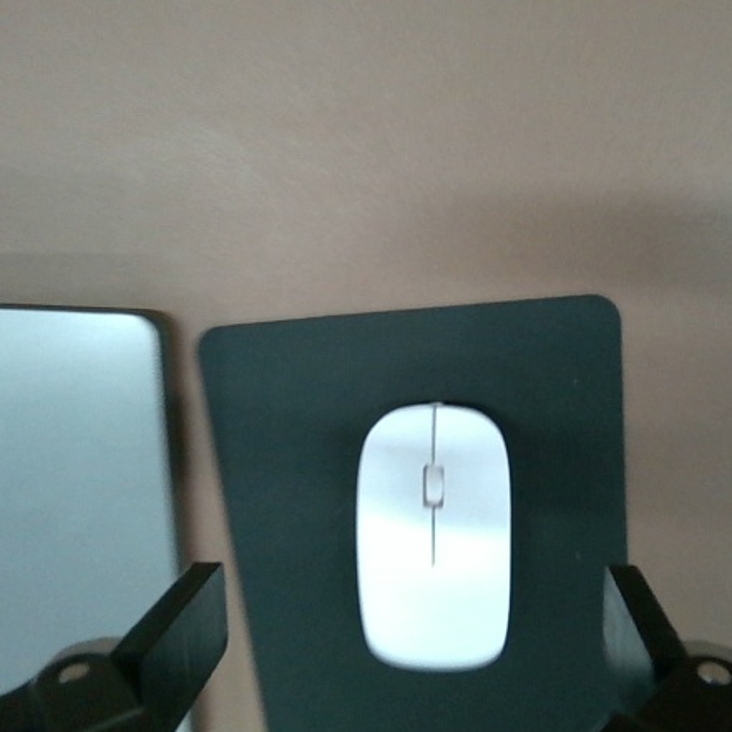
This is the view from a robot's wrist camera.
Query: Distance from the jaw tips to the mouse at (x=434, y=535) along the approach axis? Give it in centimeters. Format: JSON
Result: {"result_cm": 7.7}
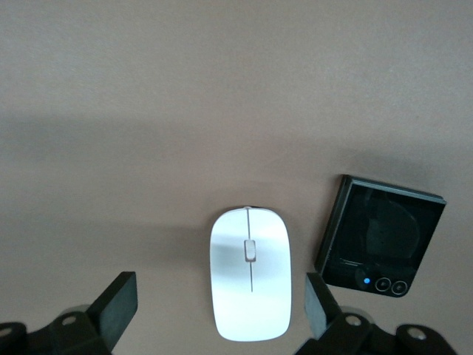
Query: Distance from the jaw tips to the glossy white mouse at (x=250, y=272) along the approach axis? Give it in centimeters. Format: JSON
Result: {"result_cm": 3.3}
